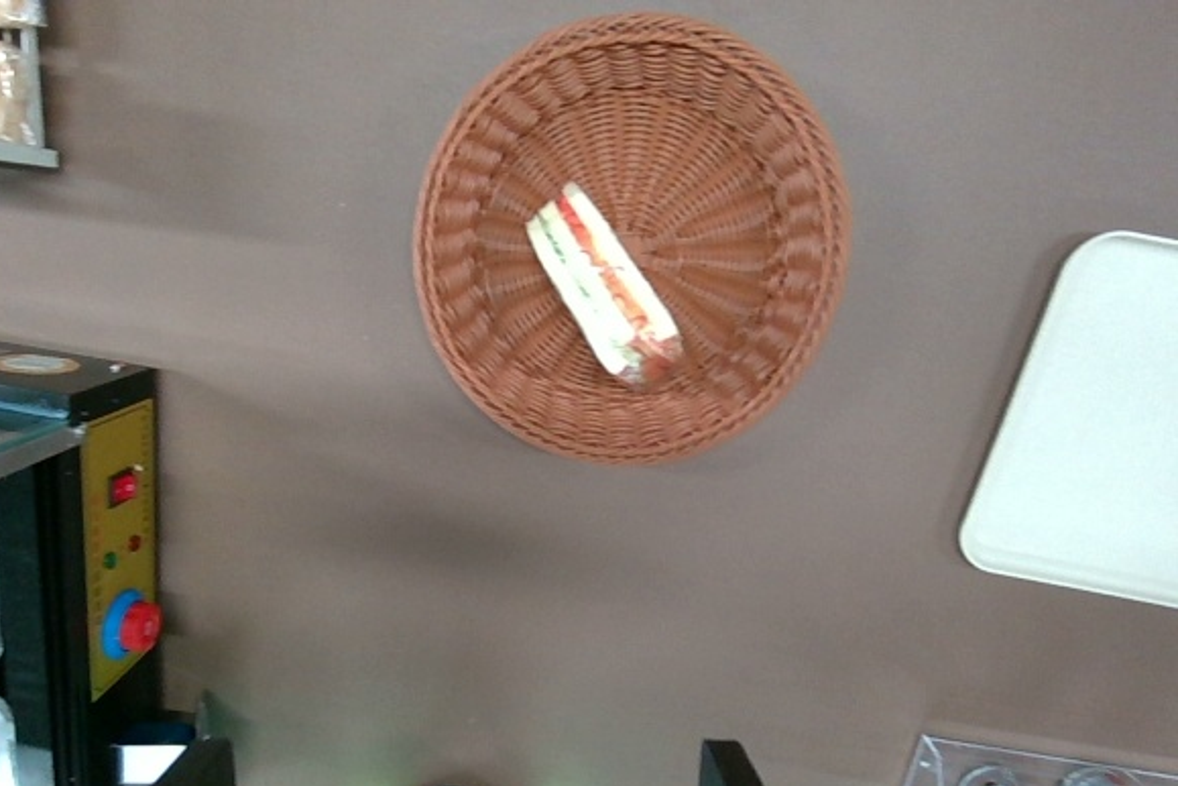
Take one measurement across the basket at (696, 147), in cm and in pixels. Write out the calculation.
Actual span ~ 29.0 cm
Opposite edges: (416, 239), (847, 239)
Apparent span = 847 - 416 = 431 px
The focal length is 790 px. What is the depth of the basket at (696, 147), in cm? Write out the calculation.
Depth = focal length * actual span / apparent span = 790 * 29.0 / 431 = 53.2 cm
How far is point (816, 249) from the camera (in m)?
0.53
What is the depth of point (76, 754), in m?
0.64
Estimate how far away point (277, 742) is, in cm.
75.9
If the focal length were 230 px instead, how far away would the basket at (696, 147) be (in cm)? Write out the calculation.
Depth = focal length * actual span / apparent span = 230 * 29.0 / 431 = 15.5 cm
